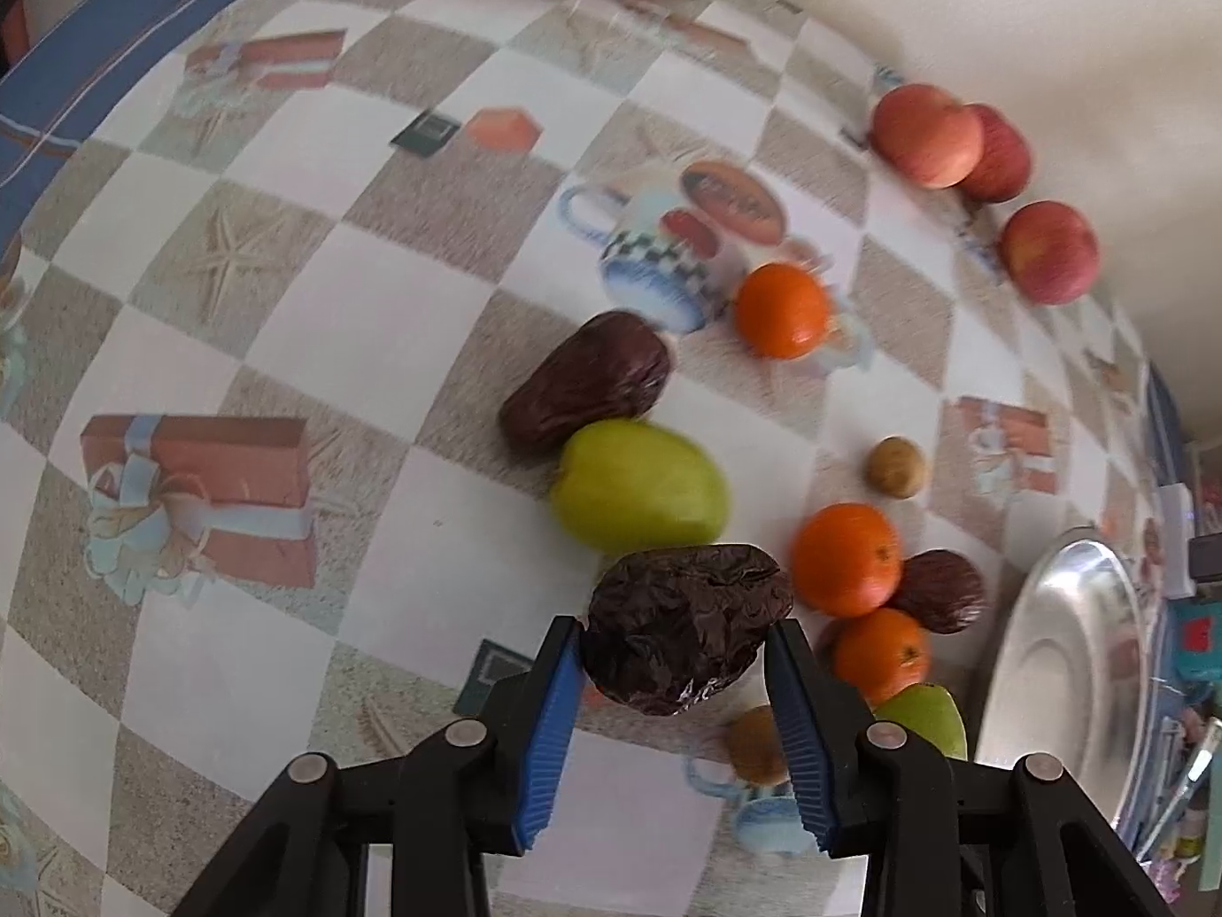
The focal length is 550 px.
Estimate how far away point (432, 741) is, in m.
0.07
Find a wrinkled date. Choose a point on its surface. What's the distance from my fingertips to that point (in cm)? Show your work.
Where the fingertips would meet: pixel (667, 628), depth ≈ 13.1 cm
Wrinkled date: pixel (687, 626), depth ≈ 11.4 cm
Ahead = object depth - fingertip depth = 11.4 - 13.1 = -1.7 cm
Right of the fingertips ≈ 0.4 cm
Down from the fingertips ≈ -0.5 cm
Straight-line distance = √(ahead² + right² + down²) = √((-1.7)² + 0.4² + (-0.5)²) = 1.8 cm
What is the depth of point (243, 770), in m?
0.11
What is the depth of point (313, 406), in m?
0.14
